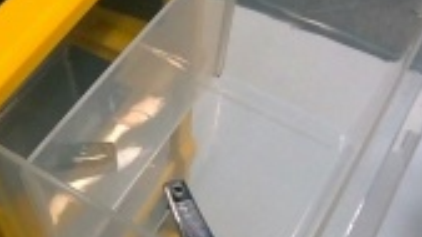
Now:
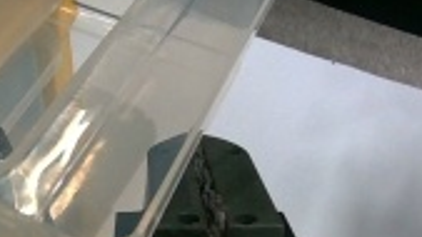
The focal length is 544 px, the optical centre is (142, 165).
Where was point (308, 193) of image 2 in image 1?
hidden
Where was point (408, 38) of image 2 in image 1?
out of view
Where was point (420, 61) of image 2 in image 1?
out of view
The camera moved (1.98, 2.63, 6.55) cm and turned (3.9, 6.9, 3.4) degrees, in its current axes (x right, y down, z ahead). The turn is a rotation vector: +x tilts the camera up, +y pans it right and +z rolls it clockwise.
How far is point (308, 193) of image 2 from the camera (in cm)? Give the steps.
Same point in image 1: hidden, so can't triangulate
Depth ≈ 40.5 cm
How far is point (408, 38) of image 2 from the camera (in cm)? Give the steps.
Same point in image 1: out of view, so can't triangulate
Depth ≈ 138.9 cm
